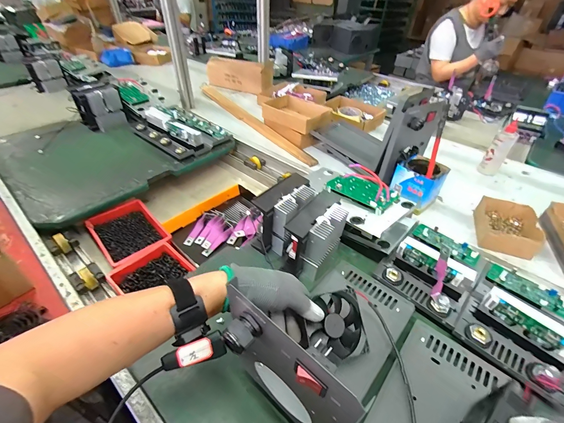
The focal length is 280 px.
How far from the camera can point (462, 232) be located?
66.1 cm

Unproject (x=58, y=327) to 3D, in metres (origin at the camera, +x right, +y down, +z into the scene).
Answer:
(-0.207, 0.107, 0.256)

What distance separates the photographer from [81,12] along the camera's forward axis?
1792 mm

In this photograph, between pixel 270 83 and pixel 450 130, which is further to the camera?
pixel 270 83

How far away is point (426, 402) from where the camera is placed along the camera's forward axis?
14.63 inches

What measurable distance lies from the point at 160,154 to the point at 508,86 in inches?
66.43

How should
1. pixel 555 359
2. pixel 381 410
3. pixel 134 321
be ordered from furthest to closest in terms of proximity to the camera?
pixel 555 359 → pixel 381 410 → pixel 134 321

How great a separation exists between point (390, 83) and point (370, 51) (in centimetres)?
60.5

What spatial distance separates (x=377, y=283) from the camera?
20.03 inches

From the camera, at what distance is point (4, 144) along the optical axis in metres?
0.87

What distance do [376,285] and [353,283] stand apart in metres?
0.04

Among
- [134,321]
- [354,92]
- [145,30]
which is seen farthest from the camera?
[145,30]

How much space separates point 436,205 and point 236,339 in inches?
26.87

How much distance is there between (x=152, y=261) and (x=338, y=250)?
1.302ft

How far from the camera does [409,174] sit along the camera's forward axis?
0.67 metres

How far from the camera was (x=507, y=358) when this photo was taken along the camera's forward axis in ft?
1.38

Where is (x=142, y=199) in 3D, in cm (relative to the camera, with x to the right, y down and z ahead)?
(-39.1, -3.5, 77.9)

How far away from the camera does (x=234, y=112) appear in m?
1.12

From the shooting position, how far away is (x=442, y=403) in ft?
1.22

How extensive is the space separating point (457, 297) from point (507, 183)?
0.52 metres

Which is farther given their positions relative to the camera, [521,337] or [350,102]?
[350,102]

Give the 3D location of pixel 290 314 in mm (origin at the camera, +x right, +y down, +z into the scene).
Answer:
(13, 151, 406)

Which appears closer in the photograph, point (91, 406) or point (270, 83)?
point (91, 406)
